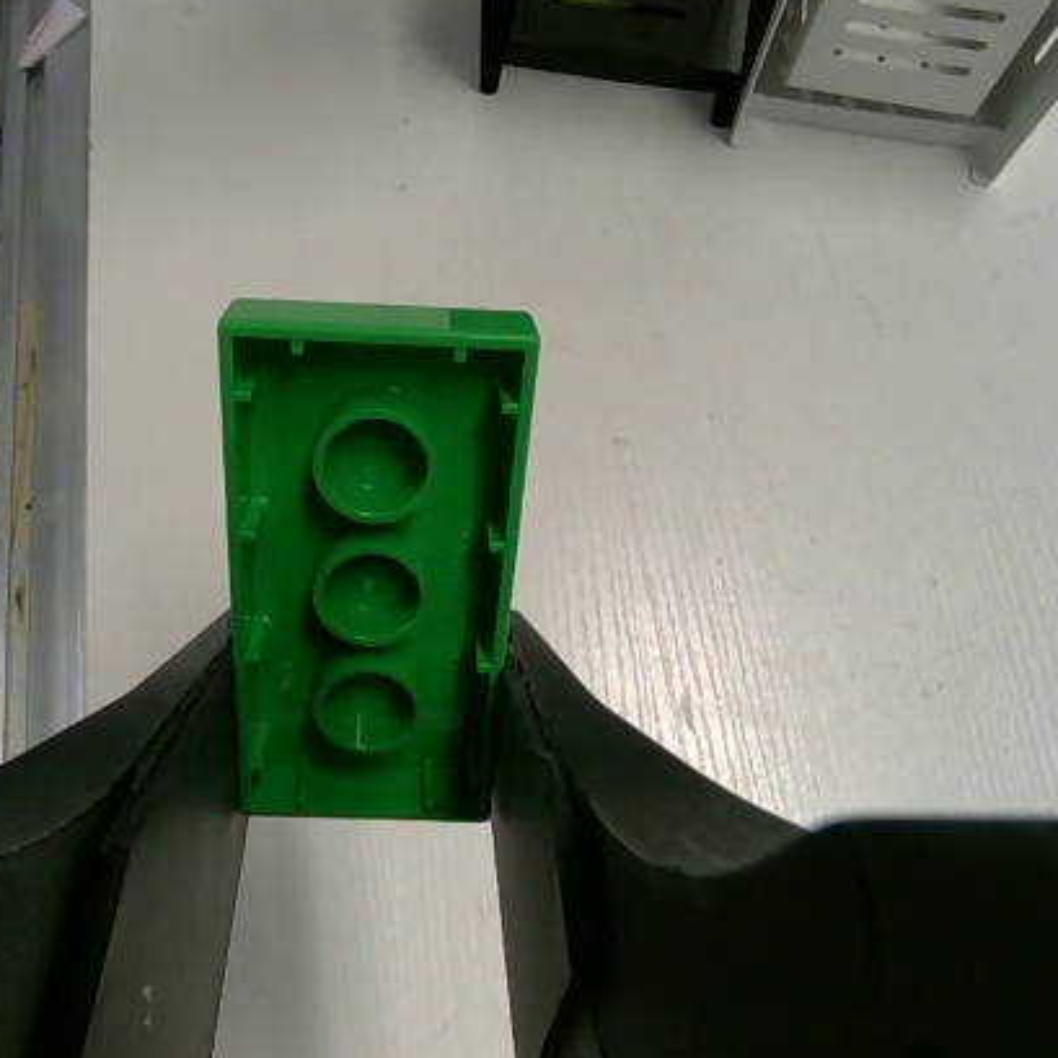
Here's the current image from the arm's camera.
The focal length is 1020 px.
What does the green brick at pixel 373,422 measure across? Answer: 3.1 cm.
